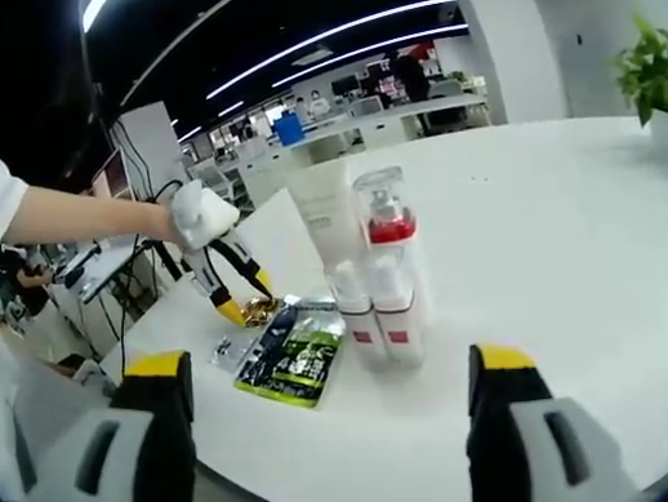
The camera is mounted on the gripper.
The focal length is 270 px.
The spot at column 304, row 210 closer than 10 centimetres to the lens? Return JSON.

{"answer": false}

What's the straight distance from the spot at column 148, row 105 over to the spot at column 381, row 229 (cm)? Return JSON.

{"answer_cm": 504.4}

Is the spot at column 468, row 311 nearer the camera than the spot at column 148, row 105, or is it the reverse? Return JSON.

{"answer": "spot at column 468, row 311"}

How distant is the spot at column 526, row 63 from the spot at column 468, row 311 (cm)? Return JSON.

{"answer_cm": 272.0}

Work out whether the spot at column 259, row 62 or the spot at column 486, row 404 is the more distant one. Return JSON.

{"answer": "spot at column 259, row 62"}

